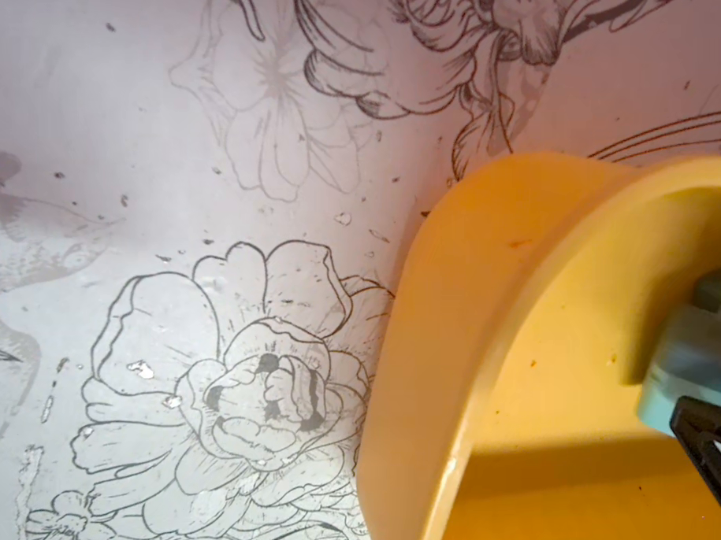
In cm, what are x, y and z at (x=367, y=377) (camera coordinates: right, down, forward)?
(0.2, 3.5, 18.1)

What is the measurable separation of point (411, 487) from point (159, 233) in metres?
0.090

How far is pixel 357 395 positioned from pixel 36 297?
9.9cm

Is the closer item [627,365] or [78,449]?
[78,449]

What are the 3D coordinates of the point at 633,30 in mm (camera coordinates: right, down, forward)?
(86, -70, 170)

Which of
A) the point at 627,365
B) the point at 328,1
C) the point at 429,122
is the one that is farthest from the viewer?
the point at 627,365

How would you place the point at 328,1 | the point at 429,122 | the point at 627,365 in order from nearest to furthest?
the point at 328,1
the point at 429,122
the point at 627,365

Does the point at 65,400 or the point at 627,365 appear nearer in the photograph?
the point at 65,400

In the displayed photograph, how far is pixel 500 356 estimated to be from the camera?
0.109m

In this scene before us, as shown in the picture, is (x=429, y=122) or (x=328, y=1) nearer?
(x=328, y=1)

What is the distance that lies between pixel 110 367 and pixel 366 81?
0.102 metres

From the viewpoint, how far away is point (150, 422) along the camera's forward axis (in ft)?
0.521

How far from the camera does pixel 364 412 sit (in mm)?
187

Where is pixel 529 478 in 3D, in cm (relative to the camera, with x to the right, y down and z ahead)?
(7.4, 8.6, 22.7)

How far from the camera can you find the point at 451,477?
0.382 feet

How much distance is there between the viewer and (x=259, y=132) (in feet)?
0.462

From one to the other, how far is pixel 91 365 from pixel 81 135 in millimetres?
58

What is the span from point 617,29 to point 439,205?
77 mm

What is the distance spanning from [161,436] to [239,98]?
0.317ft

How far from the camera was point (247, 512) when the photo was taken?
18.4 centimetres

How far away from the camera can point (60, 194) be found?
130 millimetres

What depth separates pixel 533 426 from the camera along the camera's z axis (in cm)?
21.8

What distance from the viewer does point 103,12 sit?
0.121 meters
